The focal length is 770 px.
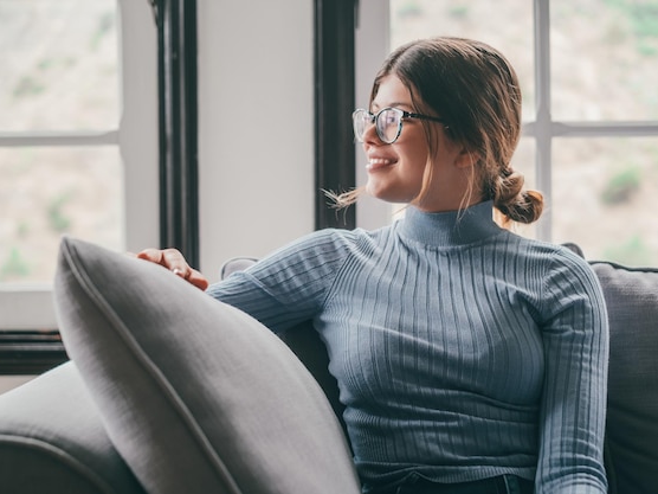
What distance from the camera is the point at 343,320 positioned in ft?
4.18

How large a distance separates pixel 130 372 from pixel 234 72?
4.23 ft

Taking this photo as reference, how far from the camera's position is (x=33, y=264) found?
2123 millimetres

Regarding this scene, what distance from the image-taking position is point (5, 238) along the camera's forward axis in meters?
2.10

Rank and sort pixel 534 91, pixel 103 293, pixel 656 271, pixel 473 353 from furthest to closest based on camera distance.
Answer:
pixel 534 91, pixel 656 271, pixel 473 353, pixel 103 293

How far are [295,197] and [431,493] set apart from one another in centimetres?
97

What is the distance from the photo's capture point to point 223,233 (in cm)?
194

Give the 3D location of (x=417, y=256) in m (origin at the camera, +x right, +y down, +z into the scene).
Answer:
(0.15, 0.02, 1.34)

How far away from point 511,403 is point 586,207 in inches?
41.8

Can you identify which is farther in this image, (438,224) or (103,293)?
(438,224)

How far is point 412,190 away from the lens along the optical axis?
1317 millimetres

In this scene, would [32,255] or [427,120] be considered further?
[32,255]

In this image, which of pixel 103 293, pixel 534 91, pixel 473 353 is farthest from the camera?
pixel 534 91

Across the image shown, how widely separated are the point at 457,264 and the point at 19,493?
0.79m

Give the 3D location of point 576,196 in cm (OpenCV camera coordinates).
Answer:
(68, -14, 210)

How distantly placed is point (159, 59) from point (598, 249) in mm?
1287

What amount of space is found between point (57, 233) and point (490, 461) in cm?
144

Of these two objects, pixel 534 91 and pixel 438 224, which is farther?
pixel 534 91

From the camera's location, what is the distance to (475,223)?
1337 mm

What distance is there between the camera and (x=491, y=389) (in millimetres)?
1187

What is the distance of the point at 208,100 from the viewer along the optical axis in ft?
6.35

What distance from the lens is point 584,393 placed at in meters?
1.17

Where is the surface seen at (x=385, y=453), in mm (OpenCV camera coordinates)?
(86, 315, 1181)
